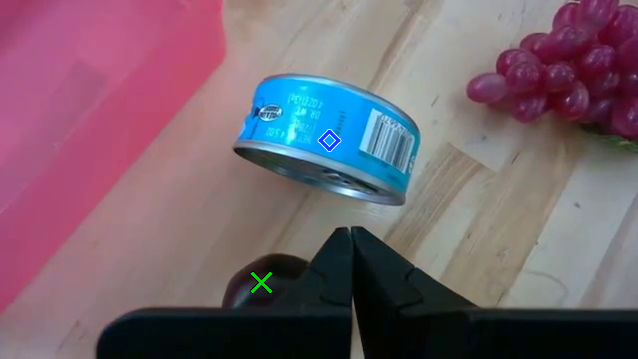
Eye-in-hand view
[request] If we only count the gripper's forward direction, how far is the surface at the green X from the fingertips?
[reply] about 3 centimeters
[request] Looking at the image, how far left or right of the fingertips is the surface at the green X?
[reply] 4 centimeters to the left
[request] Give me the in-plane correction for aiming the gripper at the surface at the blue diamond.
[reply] 1 centimeter to the left, then 3 centimeters up
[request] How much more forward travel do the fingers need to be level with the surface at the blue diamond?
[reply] about 2 centimeters
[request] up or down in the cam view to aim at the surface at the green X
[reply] down
